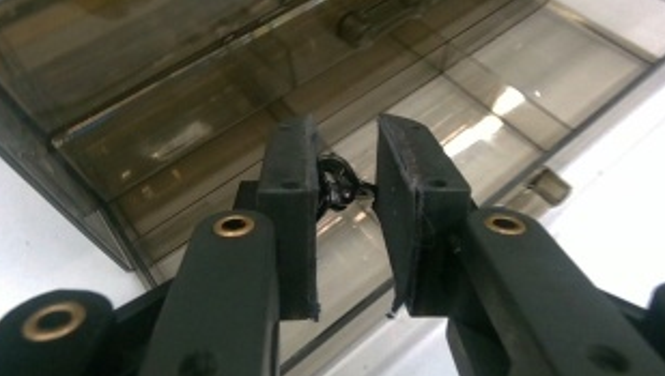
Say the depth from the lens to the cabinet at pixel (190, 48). 12.6 cm
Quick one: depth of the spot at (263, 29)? 13.6 cm
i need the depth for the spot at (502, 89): 20.4 cm
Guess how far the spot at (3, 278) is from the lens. 16.6 cm
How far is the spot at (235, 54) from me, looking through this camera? 13.6 cm
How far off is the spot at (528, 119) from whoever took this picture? 19.5 cm
